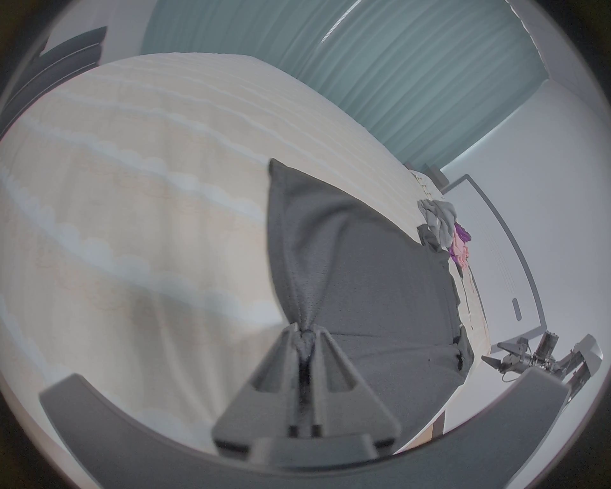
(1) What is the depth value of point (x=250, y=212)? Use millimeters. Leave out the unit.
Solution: 129
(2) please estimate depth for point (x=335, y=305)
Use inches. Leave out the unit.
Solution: 5.0
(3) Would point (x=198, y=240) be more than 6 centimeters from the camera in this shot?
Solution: yes
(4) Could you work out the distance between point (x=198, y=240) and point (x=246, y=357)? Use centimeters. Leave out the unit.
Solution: 7.8
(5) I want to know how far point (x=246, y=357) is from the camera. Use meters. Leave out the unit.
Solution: 0.081
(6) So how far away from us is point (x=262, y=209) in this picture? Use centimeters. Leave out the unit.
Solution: 13.7
